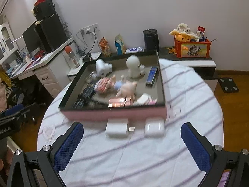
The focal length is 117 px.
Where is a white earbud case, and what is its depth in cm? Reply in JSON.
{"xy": [154, 127], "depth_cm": 23.1}
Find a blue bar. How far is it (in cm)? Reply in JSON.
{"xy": [151, 74], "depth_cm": 35.0}
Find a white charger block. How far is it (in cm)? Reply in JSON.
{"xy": [117, 128], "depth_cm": 24.5}
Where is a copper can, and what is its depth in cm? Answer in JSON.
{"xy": [119, 102], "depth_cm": 25.7}
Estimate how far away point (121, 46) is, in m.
1.101
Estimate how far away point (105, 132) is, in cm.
26.4
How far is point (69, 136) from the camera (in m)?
0.082
